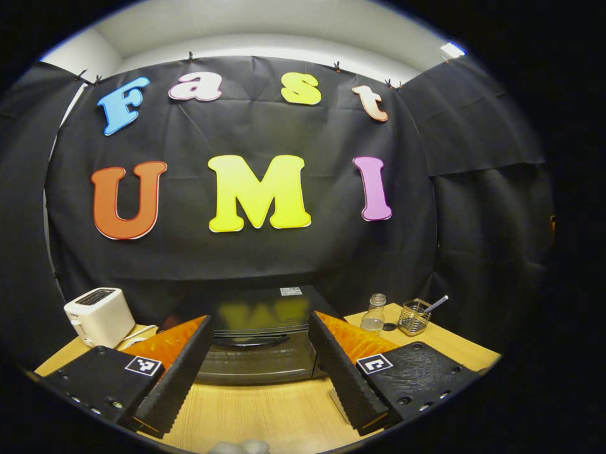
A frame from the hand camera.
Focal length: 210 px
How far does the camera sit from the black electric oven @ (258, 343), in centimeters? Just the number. 23.5
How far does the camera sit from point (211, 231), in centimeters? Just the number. 56.6
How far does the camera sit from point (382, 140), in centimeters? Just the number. 80.3
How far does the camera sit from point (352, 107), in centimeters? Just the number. 77.8
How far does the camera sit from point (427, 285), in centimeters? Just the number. 86.5
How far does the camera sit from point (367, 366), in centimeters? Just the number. 6.7
